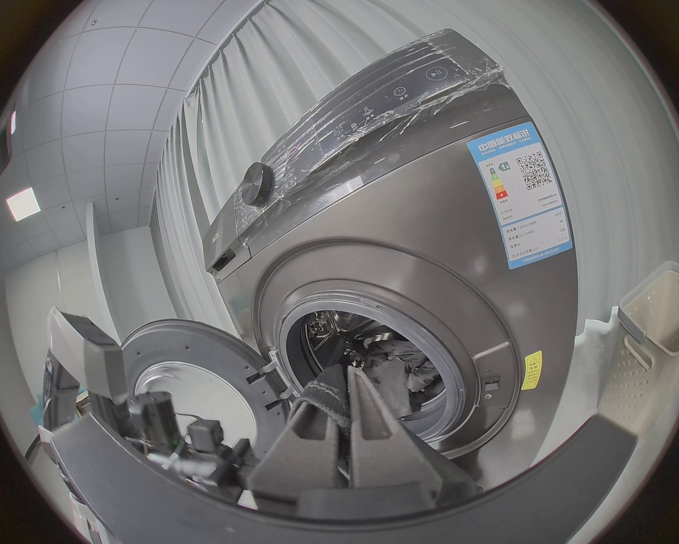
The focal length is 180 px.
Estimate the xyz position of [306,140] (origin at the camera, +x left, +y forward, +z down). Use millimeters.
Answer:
(38, 184, -152)

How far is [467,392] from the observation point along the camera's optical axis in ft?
0.568

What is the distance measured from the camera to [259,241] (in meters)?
0.264

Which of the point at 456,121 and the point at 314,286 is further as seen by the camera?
the point at 314,286

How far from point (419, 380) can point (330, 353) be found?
0.301 metres

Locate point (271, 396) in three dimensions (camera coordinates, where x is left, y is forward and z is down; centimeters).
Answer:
(14.3, 33.0, 26.1)

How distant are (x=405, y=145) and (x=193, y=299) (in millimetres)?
2214

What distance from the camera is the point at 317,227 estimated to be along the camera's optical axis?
0.681 ft

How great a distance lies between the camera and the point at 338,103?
15.6cm

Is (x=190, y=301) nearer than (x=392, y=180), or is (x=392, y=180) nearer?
(x=392, y=180)

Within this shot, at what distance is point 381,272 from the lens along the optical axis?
7.59 inches

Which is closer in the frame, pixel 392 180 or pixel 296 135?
pixel 392 180

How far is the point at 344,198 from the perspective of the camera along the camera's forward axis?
18.0cm

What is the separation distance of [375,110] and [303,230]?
15.0 cm

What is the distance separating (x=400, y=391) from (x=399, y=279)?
0.885 feet

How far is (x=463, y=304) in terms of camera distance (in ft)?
0.512

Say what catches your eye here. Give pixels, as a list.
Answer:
- black band (325, 396)

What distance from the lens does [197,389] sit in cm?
28.3
